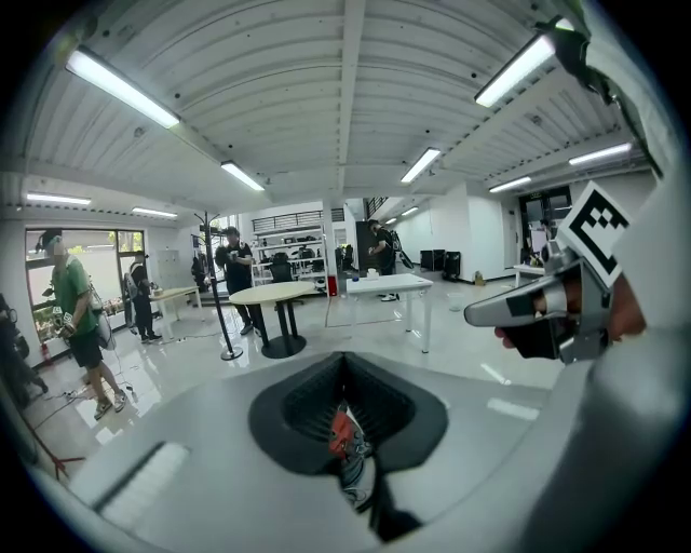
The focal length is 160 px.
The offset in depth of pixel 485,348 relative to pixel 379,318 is -1.05 m.
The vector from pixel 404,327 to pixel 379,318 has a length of 0.43 m.
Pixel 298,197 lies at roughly 3.68 m from the camera.
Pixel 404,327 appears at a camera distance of 1.93 m.
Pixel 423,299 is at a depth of 2.82 m.
